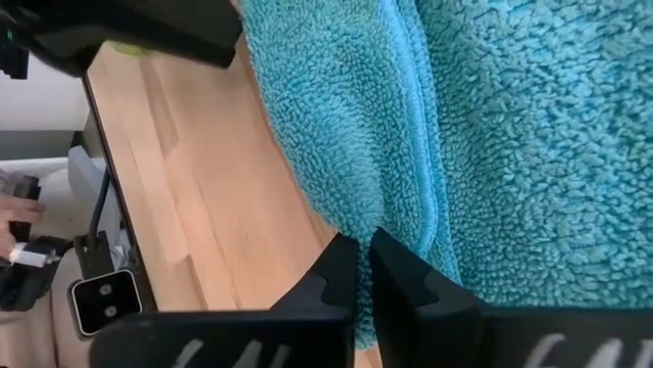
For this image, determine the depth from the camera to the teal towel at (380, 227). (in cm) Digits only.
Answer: 10.4
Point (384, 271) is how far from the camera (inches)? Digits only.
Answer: 3.0
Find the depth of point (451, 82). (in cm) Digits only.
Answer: 10.0
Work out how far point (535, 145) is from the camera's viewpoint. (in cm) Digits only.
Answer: 8.7
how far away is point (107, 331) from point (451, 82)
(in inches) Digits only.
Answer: 4.0
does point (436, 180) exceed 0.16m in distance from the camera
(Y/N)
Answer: N.
